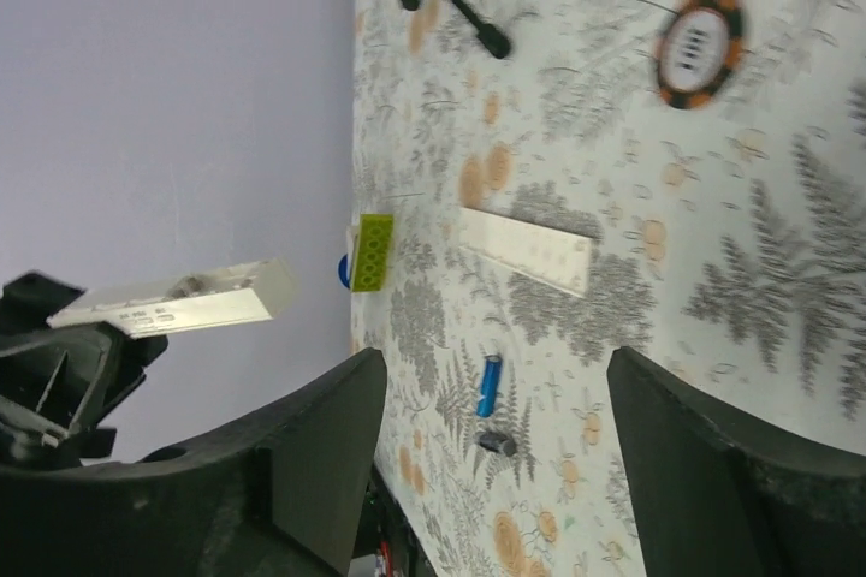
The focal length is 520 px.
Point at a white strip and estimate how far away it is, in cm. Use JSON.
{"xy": [545, 253], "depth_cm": 27.9}
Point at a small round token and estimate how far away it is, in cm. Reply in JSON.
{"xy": [698, 48], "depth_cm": 18.5}
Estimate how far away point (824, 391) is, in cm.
15.1
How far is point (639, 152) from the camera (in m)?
0.215
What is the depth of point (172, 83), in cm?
65.5
